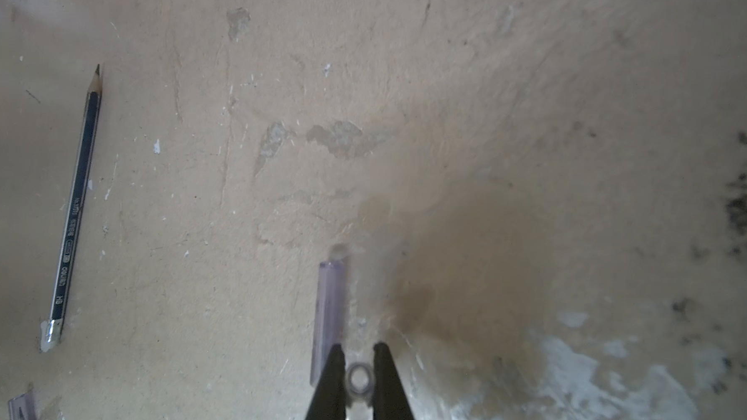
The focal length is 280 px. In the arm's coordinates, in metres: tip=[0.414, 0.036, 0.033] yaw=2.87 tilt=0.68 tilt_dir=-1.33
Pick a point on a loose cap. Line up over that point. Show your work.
Loose cap: at (328, 316)
Where the gripper would land: (376, 341)
Gap right in the picture ≈ -0.021 m
Gap up in the picture ≈ 0.007 m
Picture right, in the arm's axes = (cos(yaw), sin(yaw)) = (cos(2.87), sin(2.87)) = (-0.963, 0.268)
Picture up, in the arm's axes = (-sin(yaw), cos(yaw)) = (-0.268, -0.963)
Move = gap right × picture right + gap up × picture up = -0.021 × (-0.963, 0.268) + 0.007 × (-0.268, -0.963) = (0.018, -0.012) m
Target = tip + move = (0.414, 0.036) + (0.018, -0.012) = (0.432, 0.024) m
Distance to move = √(0.018² + (-0.012)²) = 0.022 m
Already lined up (within 0.02 m)? 0.022 ≥ 0.02, so no
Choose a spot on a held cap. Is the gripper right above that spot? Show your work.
Held cap: at (360, 378)
Where the gripper would land: (376, 341)
Gap right in the picture ≈ -0.006 m
Gap up in the picture ≈ -0.014 m
Picture right, in the arm's axes = (cos(yaw), sin(yaw)) = (cos(2.87), sin(2.87)) = (-0.963, 0.268)
Picture up, in the arm's axes = (-sin(yaw), cos(yaw)) = (-0.268, -0.963)
Move = gap right × picture right + gap up × picture up = -0.006 × (-0.963, 0.268) + (-0.014) × (-0.268, -0.963) = (0.010, 0.012) m
Target = tip + move = (0.414, 0.036) + (0.010, 0.012) = (0.424, 0.048) m
Distance to move = √(0.010² + 0.012²) = 0.016 m
Lined up (within 0.02 m)? 0.016 < 0.02, so yes
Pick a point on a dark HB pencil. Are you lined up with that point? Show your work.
Dark HB pencil: at (75, 220)
Where the gripper would land: (376, 341)
Gap right in the picture ≈ -0.221 m
Gap up in the picture ≈ 0.048 m
Picture right, in the arm's axes = (cos(yaw), sin(yaw)) = (cos(2.87), sin(2.87)) = (-0.963, 0.268)
Picture up, in the arm's axes = (-sin(yaw), cos(yaw)) = (-0.268, -0.963)
Move = gap right × picture right + gap up × picture up = -0.221 × (-0.963, 0.268) + 0.048 × (-0.268, -0.963) = (0.200, -0.105) m
Target = tip + move = (0.414, 0.036) + (0.200, -0.105) = (0.614, -0.069) m
Distance to move = √(0.200² + (-0.105)²) = 0.226 m
Lined up (within 0.02 m)? 0.226 ≥ 0.02, so no
